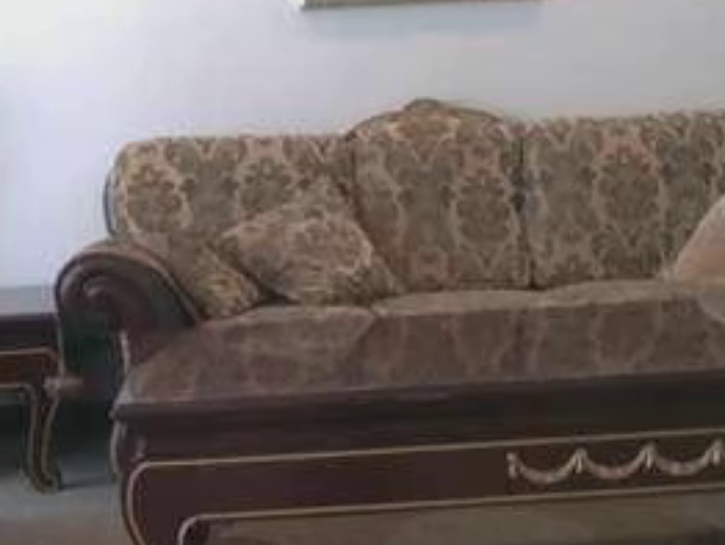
The camera depth at the surface at (x=435, y=444) is 172 cm.
Seen from the camera, the surface at (x=278, y=485) lies at a depth of 169 cm.
The camera is separated from the surface at (x=109, y=67) by 358 cm.
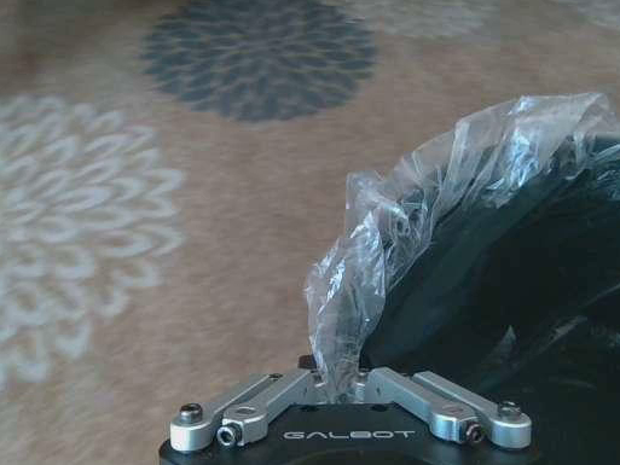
The camera depth at the surface at (x=93, y=111) is 66 cm.
Seen from the camera, the surface at (x=226, y=214) lies at a depth of 57 cm.
The camera is separated from the surface at (x=142, y=131) by 65 cm.
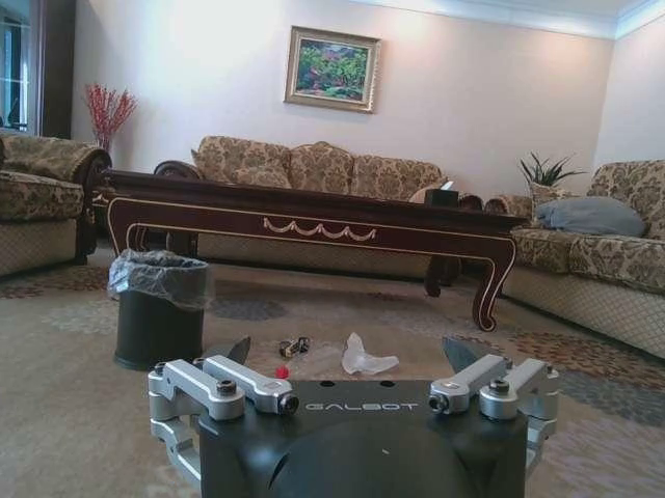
The camera depth at the surface at (x=109, y=80) is 340 cm.
Seen from the camera, the red cap near (x=282, y=369) lies at a depth of 99 cm.
The camera is separated from the surface at (x=342, y=132) by 361 cm.
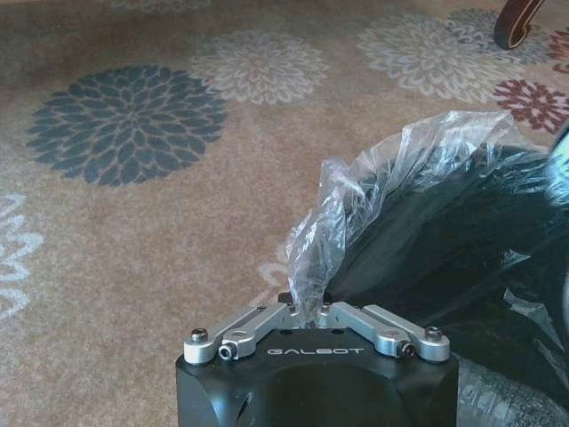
The camera depth at the surface at (x=114, y=413) is 40 cm.
Seen from the camera, the surface at (x=443, y=78) lies at a depth of 87 cm.
The camera is separated from the surface at (x=16, y=40) by 83 cm.
